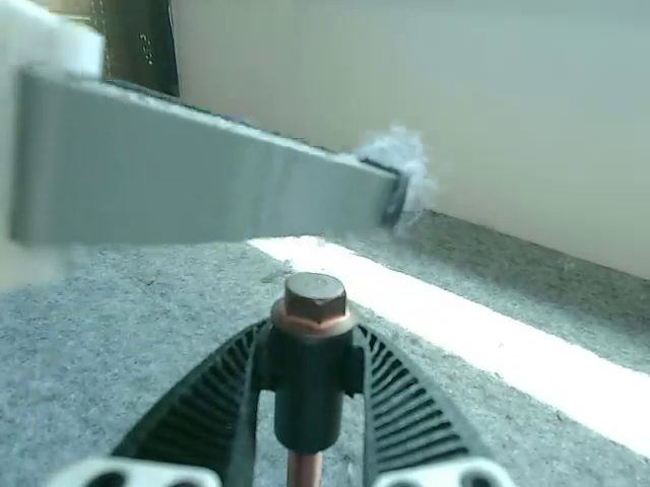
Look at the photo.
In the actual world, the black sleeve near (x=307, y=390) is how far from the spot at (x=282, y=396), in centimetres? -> About 0.8 centimeters apart.
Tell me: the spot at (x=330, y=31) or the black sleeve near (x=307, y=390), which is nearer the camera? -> Going with the black sleeve near (x=307, y=390).
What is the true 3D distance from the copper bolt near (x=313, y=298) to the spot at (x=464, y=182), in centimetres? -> About 41.1 centimeters apart.
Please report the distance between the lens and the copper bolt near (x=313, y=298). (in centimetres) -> Close to 10.9 centimeters.
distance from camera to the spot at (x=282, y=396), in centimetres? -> Roughly 11.8 centimeters from the viewpoint.
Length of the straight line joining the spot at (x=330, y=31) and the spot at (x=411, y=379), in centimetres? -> I'd say 50.5 centimeters.
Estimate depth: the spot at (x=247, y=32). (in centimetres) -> Somewhere near 60.2 centimeters.
